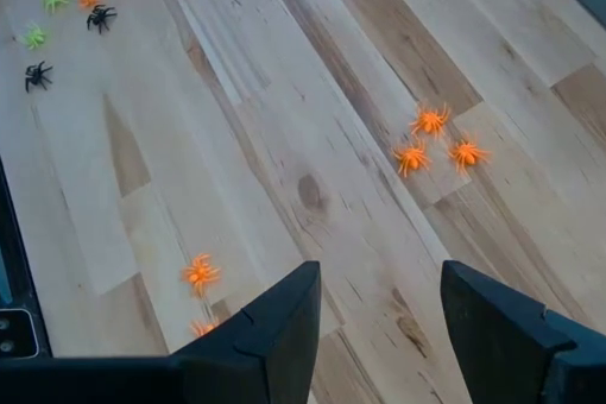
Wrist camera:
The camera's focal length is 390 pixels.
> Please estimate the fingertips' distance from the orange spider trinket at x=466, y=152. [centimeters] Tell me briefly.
Estimated at 20.6 cm.
